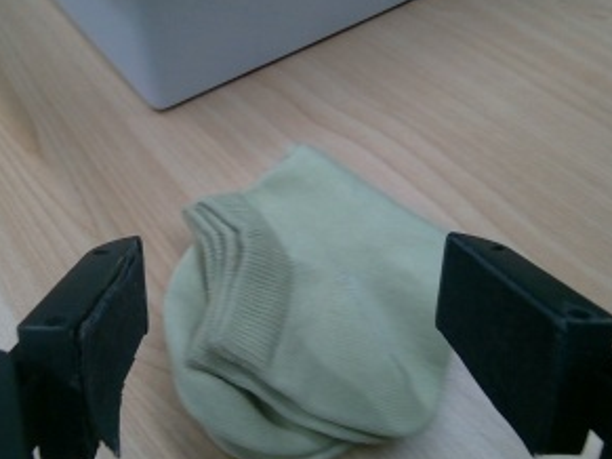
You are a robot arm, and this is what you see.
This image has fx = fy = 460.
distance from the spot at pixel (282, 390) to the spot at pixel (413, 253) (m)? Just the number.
0.069

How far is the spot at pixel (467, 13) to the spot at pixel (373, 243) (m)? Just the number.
0.179

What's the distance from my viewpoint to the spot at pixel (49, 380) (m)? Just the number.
0.061

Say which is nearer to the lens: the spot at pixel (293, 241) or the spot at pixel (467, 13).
spot at pixel (293, 241)

